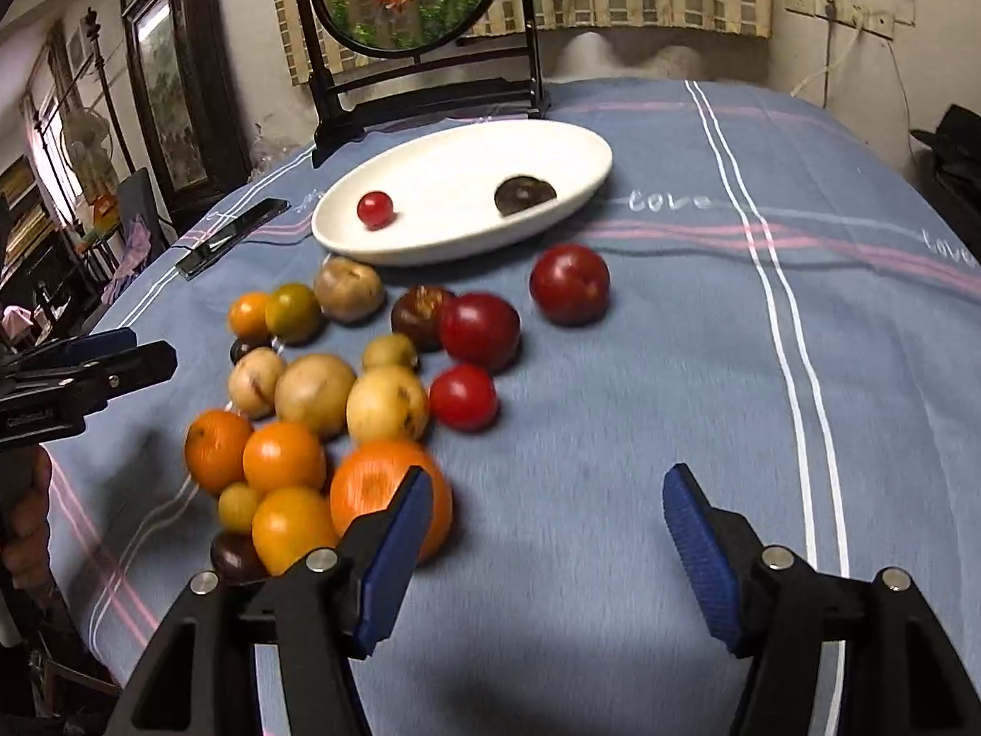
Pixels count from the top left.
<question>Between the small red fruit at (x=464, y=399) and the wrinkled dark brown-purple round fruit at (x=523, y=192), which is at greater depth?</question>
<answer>The wrinkled dark brown-purple round fruit is further.</answer>
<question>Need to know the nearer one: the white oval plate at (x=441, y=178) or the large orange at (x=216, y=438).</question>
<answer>Going with the large orange.</answer>
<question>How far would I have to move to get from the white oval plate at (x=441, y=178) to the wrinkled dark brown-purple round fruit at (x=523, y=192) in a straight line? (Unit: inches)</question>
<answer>~5 inches</answer>
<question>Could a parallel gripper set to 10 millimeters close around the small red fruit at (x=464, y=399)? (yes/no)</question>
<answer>No</answer>
